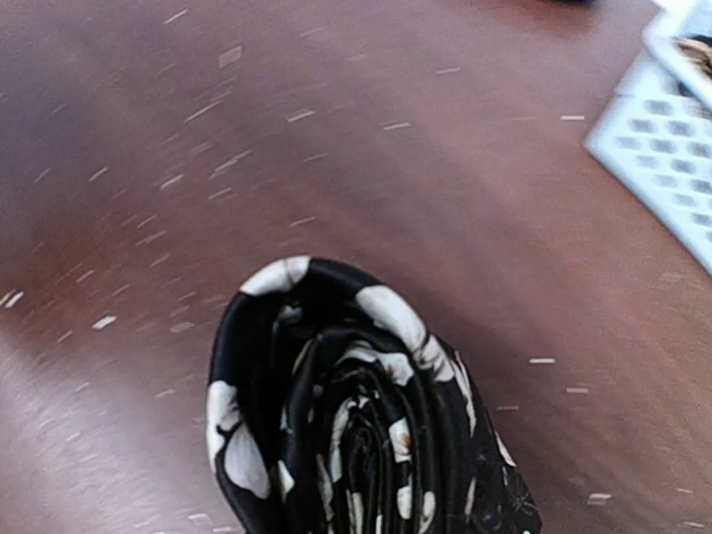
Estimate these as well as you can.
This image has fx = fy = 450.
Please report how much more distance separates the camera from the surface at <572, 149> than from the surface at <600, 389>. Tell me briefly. Looks like 0.054 m.
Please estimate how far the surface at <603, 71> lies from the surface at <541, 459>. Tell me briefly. Close to 0.259 m.
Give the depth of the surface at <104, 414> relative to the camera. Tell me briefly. It's about 0.148 m away.
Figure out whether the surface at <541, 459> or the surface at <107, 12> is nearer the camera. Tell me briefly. I'd say the surface at <541, 459>.
